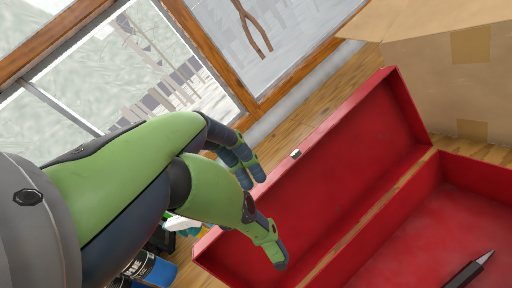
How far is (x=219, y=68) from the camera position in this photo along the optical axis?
82.2 centimetres

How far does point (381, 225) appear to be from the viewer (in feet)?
1.09

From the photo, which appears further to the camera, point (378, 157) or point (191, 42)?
point (191, 42)

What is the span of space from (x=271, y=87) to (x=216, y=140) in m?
0.91

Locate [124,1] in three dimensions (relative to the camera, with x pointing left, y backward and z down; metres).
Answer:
(0.478, -0.682, -0.518)

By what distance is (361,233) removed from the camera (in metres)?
0.32

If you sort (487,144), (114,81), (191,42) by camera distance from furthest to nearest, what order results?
(114,81) → (191,42) → (487,144)

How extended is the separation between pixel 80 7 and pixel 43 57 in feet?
0.71

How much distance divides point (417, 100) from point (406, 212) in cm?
28.5

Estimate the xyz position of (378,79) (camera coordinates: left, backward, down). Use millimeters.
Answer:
(-181, -278, -95)

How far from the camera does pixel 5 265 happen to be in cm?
2.8

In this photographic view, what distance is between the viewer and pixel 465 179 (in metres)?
0.33

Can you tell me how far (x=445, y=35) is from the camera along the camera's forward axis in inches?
13.09

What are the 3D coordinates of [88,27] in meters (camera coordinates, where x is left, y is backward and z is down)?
(0.596, -0.668, -0.415)

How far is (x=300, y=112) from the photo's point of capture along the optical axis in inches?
38.08

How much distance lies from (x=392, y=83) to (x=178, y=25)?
79.9 cm

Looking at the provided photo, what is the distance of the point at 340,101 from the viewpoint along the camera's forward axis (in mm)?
831

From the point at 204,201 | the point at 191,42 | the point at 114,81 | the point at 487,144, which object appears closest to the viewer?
the point at 204,201

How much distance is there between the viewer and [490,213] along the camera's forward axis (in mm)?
306

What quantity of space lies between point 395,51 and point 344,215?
1.232 ft

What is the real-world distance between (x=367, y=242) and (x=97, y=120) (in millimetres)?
7856

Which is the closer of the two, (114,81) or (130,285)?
(130,285)
